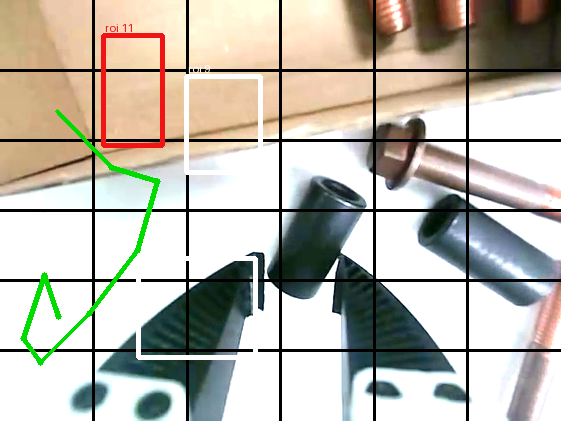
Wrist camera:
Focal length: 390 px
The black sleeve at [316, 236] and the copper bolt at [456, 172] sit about 4.3 cm from each other.
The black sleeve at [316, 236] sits 11.7 cm from the camera.
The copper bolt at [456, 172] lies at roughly 10.8 cm from the camera.
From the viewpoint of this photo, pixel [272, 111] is 11.9 cm away.
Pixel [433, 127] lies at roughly 11.5 cm from the camera.
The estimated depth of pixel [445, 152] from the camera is 10.8 cm.
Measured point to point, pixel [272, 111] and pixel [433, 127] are 4.8 cm apart.
